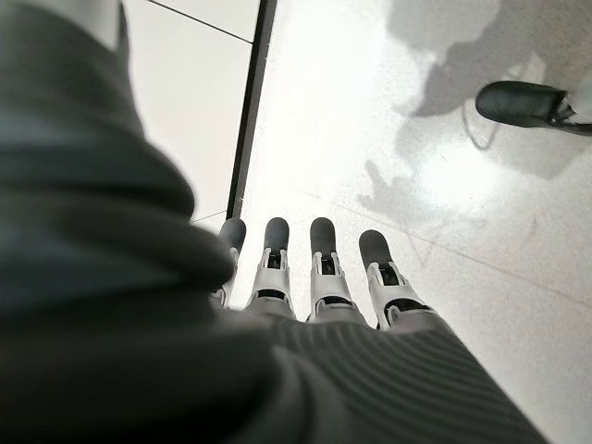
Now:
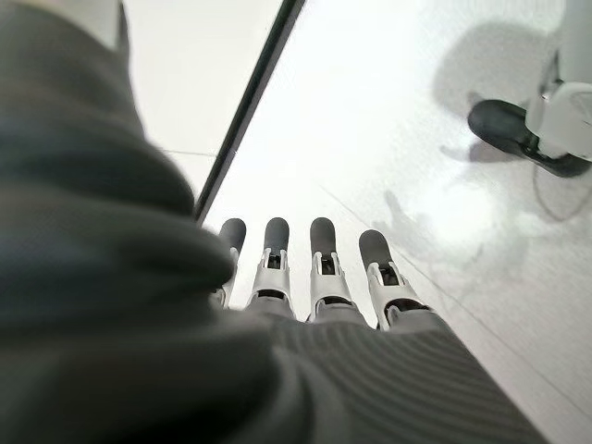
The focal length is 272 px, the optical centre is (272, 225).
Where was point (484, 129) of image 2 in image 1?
[496, 112]
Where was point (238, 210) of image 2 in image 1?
hidden
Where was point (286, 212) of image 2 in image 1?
hidden
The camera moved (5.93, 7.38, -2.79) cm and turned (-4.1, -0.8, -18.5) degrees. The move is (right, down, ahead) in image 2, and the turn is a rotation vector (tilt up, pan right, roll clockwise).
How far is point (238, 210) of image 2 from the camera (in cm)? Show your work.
Same point in image 1: hidden, so can't triangulate
Estimated depth ≈ 75.6 cm
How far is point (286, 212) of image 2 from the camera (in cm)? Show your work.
Same point in image 1: hidden, so can't triangulate
Estimated depth ≈ 67.4 cm
